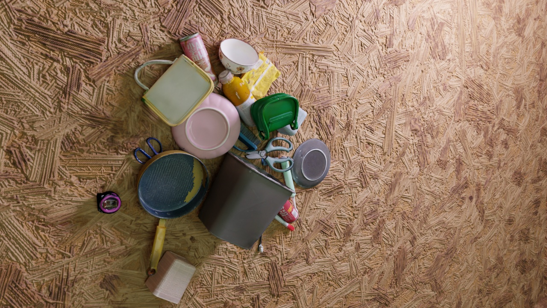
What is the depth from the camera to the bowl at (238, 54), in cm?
110.3
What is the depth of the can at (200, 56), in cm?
105.8
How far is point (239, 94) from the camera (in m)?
1.093
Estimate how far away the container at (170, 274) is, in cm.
112.4
